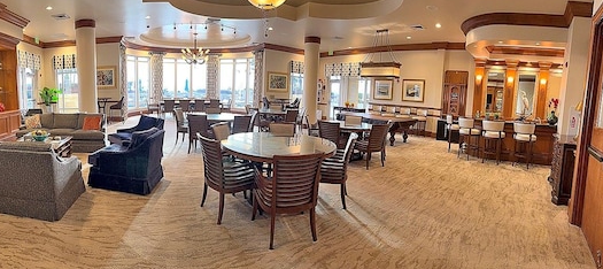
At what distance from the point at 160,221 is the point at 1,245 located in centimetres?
140

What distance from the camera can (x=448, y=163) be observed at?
775 centimetres

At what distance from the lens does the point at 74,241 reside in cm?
323

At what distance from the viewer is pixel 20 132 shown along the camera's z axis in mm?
6576

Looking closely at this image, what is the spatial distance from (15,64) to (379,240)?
374 inches

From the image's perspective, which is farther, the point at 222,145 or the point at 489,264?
the point at 222,145

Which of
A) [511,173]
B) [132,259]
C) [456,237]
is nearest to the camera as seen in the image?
[132,259]

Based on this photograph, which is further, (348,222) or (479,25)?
(479,25)

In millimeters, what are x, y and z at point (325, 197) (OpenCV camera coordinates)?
(321, 861, 4987)

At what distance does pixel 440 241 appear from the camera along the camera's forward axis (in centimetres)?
377

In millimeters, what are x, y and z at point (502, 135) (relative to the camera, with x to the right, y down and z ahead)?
(4149, 3, 7740)

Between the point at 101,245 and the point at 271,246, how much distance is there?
1.57m

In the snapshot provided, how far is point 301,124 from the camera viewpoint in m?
10.4

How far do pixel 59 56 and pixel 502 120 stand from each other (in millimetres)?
14570

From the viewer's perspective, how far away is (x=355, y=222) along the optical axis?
164 inches

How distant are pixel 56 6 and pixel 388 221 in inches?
308

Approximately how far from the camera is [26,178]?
363 cm

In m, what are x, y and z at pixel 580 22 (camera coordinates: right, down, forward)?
(4.74, -1.92, 6.41)

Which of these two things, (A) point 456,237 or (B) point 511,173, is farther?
(B) point 511,173

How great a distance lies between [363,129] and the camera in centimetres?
726

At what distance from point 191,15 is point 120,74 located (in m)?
6.43

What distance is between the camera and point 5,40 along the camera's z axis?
25.4 ft

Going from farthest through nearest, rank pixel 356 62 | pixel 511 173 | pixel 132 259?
pixel 356 62 → pixel 511 173 → pixel 132 259
